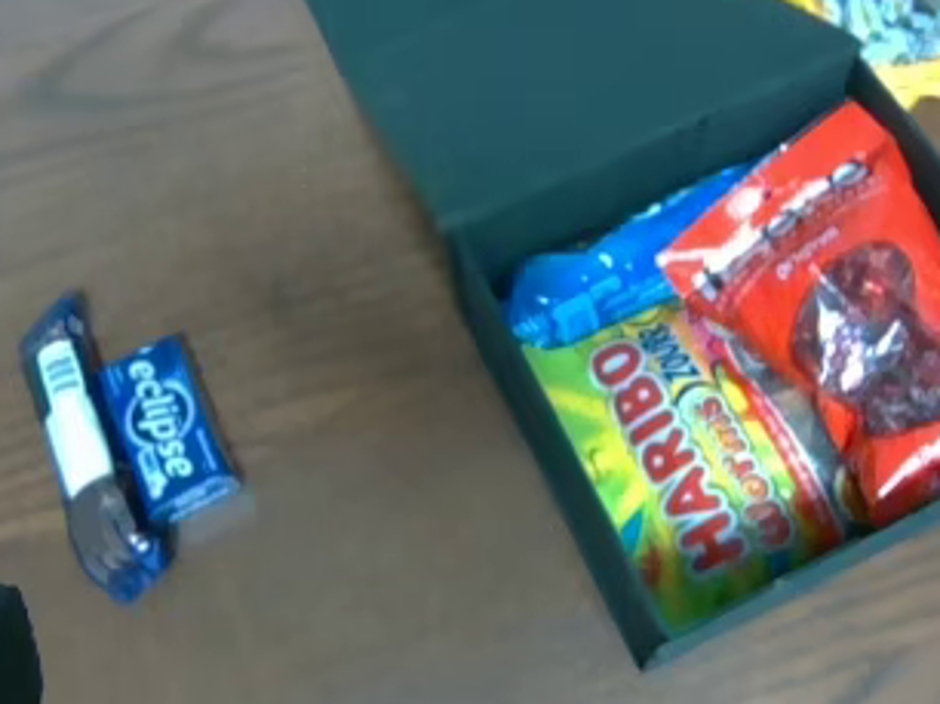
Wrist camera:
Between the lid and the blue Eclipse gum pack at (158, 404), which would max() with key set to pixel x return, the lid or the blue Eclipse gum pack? The lid.
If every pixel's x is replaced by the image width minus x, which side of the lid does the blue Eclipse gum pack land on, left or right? Right.
